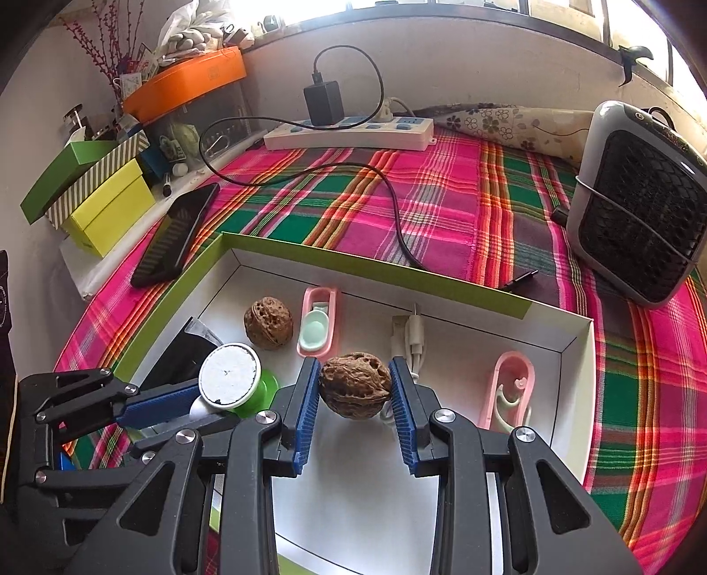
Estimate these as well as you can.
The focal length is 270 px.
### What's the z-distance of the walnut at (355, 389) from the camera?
Looks like 10.1 centimetres.

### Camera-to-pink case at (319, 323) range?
Estimated at 13.5 centimetres.

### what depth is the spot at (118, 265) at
26.9 centimetres from the camera.

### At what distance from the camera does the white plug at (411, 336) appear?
I'd say 13.1 centimetres.

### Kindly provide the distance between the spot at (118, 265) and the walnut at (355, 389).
Roughly 37.2 centimetres in a straight line.

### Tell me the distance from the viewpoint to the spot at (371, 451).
Depth: 11.2 centimetres.

